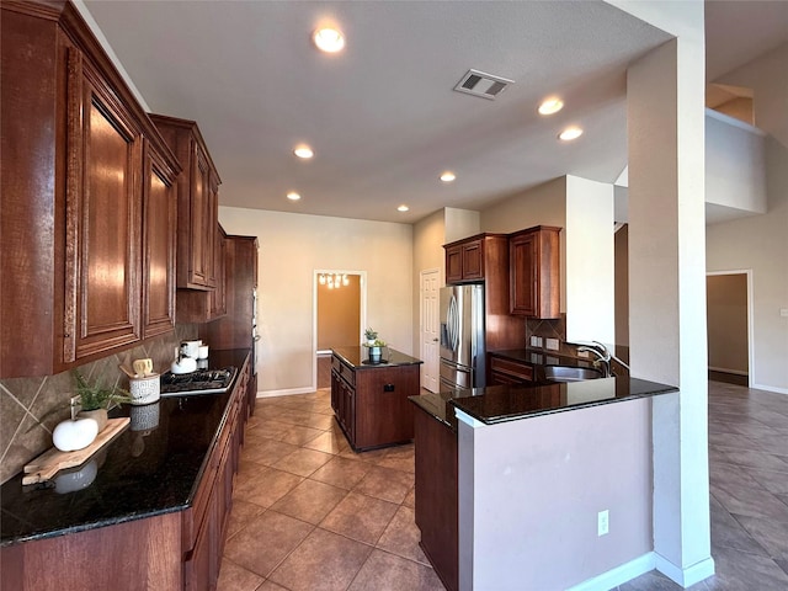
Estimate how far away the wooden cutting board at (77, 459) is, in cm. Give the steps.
Edges: (22, 479), (129, 425)
Real size ≈ 42.5 cm
Size in pixels = √((129 − 22)² + (479 − 425)²) = 120 px
Focal length ≈ 330 px
Distance = focal length × real size / size in pixels = 330 × 42.5 / 120 = 116.9 cm
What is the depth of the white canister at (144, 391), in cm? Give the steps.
Edges: (129, 389), (161, 389)
Real size ≈ 18.2 cm
Size in pixels = 161 − 129 = 32 px
Distance = focal length × real size / size in pixels = 330 × 18.2 / 32 = 187.7 cm
